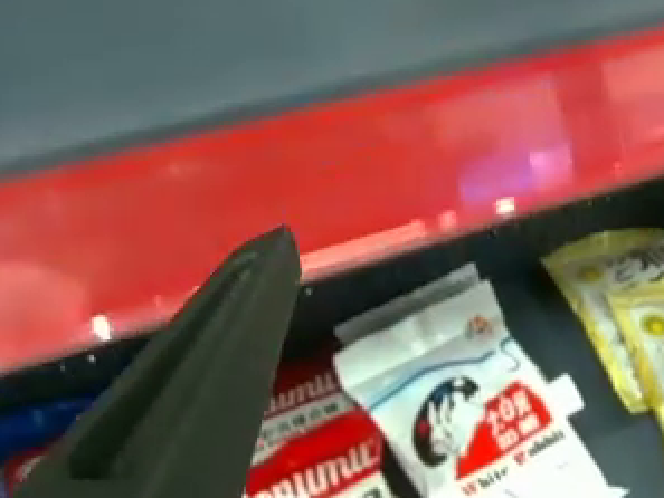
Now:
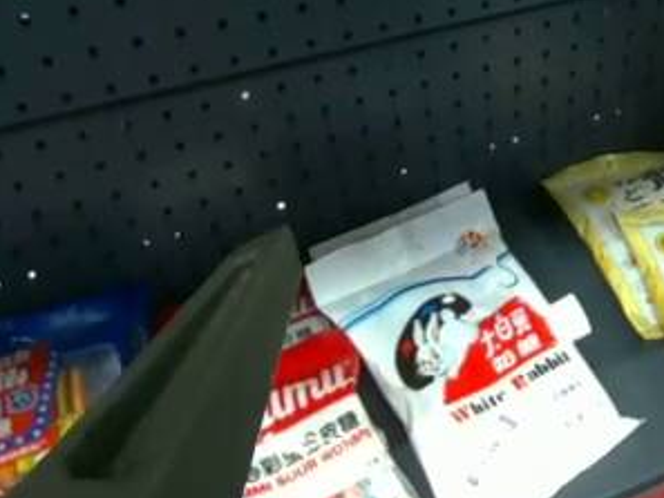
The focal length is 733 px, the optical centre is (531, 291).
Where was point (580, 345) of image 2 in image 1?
[573, 420]
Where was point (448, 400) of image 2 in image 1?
[459, 476]
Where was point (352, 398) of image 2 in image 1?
[376, 476]
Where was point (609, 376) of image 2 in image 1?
[599, 448]
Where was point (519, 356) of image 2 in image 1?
[521, 434]
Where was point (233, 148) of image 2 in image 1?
hidden
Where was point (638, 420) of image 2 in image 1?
[624, 490]
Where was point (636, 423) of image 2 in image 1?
[622, 492]
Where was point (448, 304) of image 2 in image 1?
[458, 387]
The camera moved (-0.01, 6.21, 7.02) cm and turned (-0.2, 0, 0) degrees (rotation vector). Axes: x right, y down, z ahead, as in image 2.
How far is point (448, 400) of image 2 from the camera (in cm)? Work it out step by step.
In image 1: (459, 476)
Lens distortion: small
Without the rotation = (459, 476) rotated by (0.2, 0, 0) degrees = (459, 473)
Shift in y = 473 - 400 = 73 px
Pixels from centre = 473 - 291 = 182 px
Depth = (focal length * move down - pixels from centre * move ahead) / shift = (733 * 6.21 - 182 * 7.02) / 73 = (4551.93 - 1277.64) / 73 = 3274.29 / 73 = 44.9 cm
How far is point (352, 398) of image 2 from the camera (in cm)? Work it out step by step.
In image 1: (376, 476)
Lens distortion: small
Without the rotation = (376, 476) rotated by (0.2, 0, 0) degrees = (376, 473)
Shift in y = 473 - 398 = 75 px
Pixels from centre = 473 - 291 = 182 px
Depth = (focal length * move down - pixels from centre * move ahead) / shift = (733 * 6.21 - 182 * 7.02) / 75 = (4551.93 - 1277.64) / 75 = 3274.29 / 75 = 43.7 cm
